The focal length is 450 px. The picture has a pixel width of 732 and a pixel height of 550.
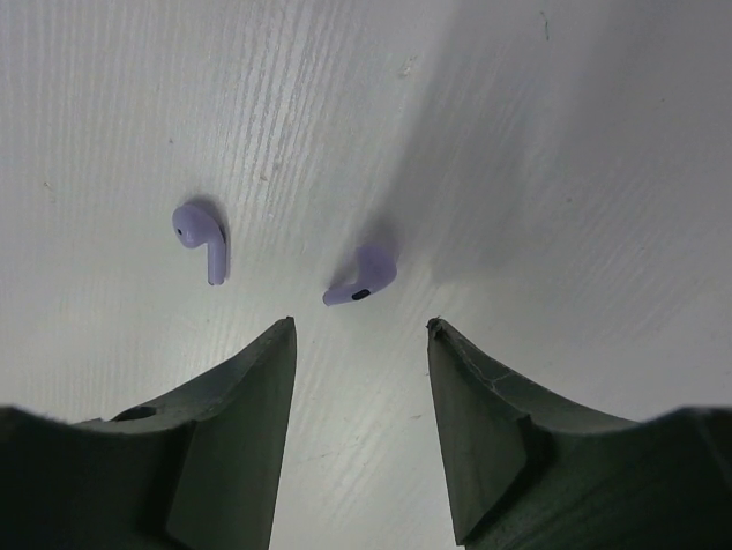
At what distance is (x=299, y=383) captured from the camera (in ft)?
0.649

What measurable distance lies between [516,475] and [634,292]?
0.120 m

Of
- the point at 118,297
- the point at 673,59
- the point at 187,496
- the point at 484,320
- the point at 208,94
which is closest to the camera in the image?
the point at 187,496

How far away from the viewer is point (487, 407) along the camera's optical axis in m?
0.079

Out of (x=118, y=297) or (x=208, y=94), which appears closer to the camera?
(x=208, y=94)

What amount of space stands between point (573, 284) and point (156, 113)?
0.154 m

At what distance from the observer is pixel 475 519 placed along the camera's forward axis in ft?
0.285

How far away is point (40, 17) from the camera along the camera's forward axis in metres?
0.141

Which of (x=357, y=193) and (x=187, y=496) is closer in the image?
(x=187, y=496)

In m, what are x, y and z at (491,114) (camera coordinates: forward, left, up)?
(0.136, -0.038, 0.048)

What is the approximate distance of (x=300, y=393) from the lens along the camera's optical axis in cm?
20.1

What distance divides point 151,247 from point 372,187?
0.091 m

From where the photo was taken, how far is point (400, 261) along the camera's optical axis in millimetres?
163

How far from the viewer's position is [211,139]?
152mm

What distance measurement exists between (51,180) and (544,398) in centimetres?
18.3

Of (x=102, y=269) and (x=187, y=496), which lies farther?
(x=102, y=269)

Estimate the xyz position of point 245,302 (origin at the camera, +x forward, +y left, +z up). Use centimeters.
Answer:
(18.2, 4.9, -1.1)

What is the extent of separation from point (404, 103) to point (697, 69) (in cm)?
8.1

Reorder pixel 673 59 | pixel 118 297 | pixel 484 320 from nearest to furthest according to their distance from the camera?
pixel 673 59 < pixel 484 320 < pixel 118 297

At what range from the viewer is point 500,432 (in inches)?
2.79

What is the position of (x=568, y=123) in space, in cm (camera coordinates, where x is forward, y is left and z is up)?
(13.4, -6.1, 4.5)

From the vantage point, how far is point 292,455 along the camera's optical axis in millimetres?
222
